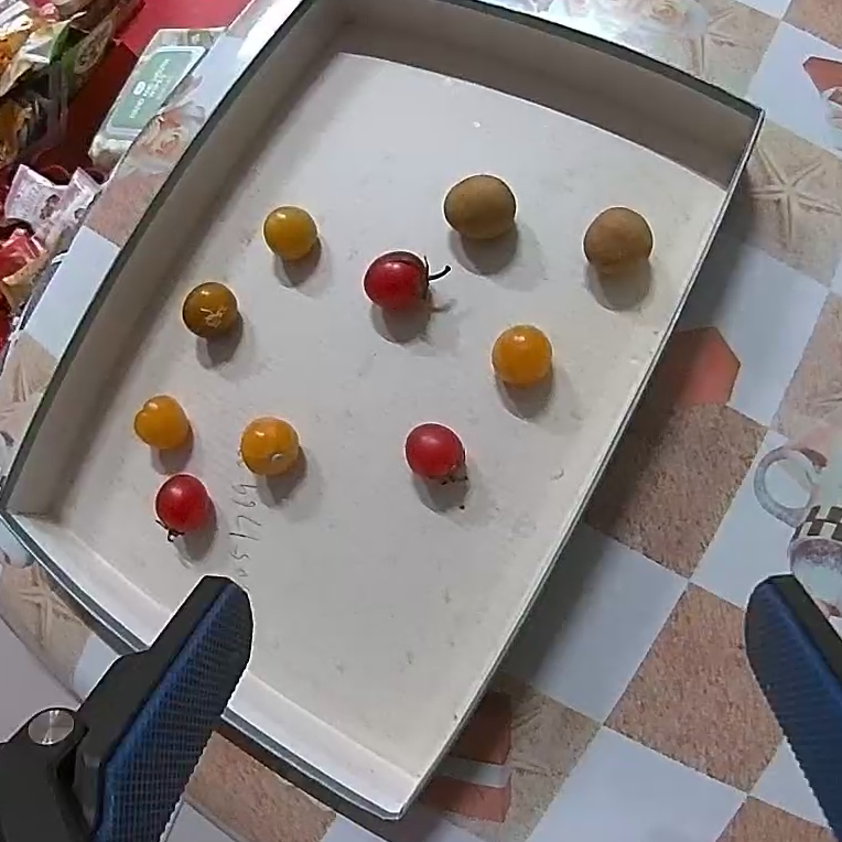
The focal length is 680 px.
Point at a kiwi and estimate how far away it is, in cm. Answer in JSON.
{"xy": [478, 208], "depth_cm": 24.3}
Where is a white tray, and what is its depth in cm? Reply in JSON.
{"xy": [392, 592], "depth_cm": 23.9}
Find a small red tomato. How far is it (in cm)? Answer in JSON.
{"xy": [435, 452], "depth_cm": 23.2}
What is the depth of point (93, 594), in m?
0.228
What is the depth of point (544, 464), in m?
0.243
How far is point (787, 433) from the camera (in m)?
0.239
